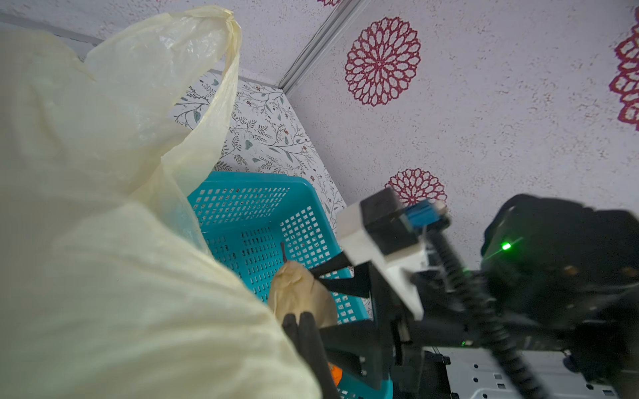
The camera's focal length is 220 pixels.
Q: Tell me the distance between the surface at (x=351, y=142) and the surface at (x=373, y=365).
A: around 64.0 cm
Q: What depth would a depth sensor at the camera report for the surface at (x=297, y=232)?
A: around 43.3 cm
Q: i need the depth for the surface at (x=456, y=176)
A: around 57.7 cm
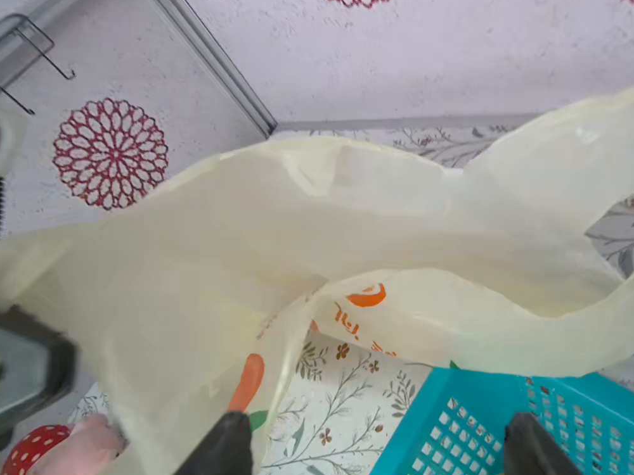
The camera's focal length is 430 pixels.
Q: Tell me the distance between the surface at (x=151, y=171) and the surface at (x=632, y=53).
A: around 73.6 cm
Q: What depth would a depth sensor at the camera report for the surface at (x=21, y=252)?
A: around 17.6 cm
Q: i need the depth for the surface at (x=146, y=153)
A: around 77.5 cm
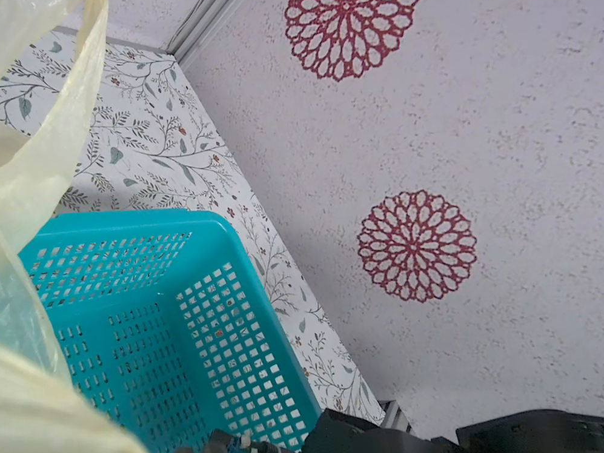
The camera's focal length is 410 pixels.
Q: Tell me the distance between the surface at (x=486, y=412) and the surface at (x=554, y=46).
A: around 49.5 cm
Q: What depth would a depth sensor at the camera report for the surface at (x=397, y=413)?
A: around 73.4 cm
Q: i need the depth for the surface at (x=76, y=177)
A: around 40.7 cm
